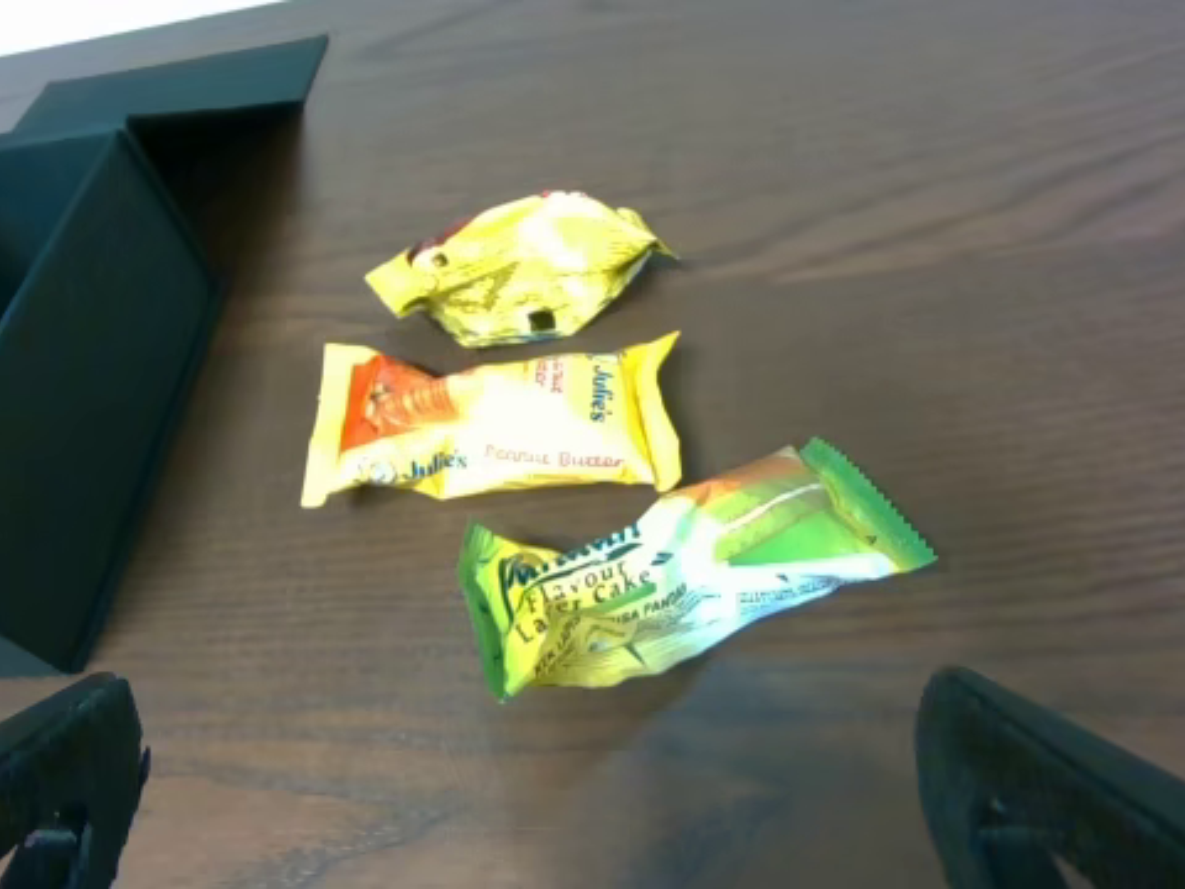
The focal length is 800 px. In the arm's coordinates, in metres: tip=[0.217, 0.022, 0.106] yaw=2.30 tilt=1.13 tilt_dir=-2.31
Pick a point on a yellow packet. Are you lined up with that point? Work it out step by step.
Yellow packet: at (541, 421)
Going straight down, the gripper lands: below the picture
Gap right in the picture ≈ -0.012 m
Gap up in the picture ≈ 0.132 m
Picture right, in the arm's axes = (cos(yaw), sin(yaw)) = (cos(2.30), sin(2.30)) = (-0.666, 0.746)
Picture up, in the arm's axes = (-sin(yaw), cos(yaw)) = (-0.746, -0.666)
Move = gap right × picture right + gap up × picture up = -0.012 × (-0.666, 0.746) + 0.132 × (-0.746, -0.666) = (-0.090, -0.097) m
New position = tip + move = (0.217, 0.022) + (-0.090, -0.097) = (0.127, -0.075) m
Length of the move = √((-0.090)² + (-0.097)²) = 0.132 m
Lined up (within 0.02 m)? 0.132 ≥ 0.02, so no
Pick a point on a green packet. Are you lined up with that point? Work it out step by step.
Green packet: at (756, 539)
Going straight down, the gripper lands: below the picture
Gap right in the picture ≈ 0.045 m
Gap up in the picture ≈ 0.080 m
Picture right, in the arm's axes = (cos(yaw), sin(yaw)) = (cos(2.30), sin(2.30)) = (-0.666, 0.746)
Picture up, in the arm's axes = (-sin(yaw), cos(yaw)) = (-0.746, -0.666)
Move = gap right × picture right + gap up × picture up = 0.045 × (-0.666, 0.746) + 0.080 × (-0.746, -0.666) = (-0.090, -0.020) m
New position = tip + move = (0.217, 0.022) + (-0.090, -0.020) = (0.127, 0.002) m
Length of the move = √((-0.090)² + (-0.020)²) = 0.092 m
Lined up (within 0.02 m)? 0.092 ≥ 0.02, so no
